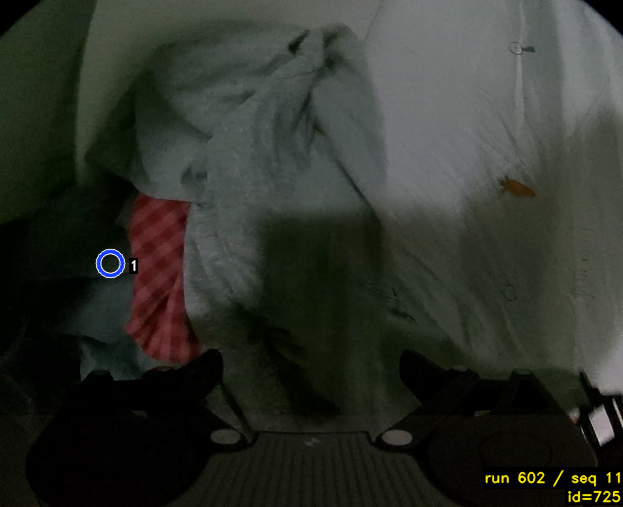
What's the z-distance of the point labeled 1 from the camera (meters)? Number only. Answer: 0.191
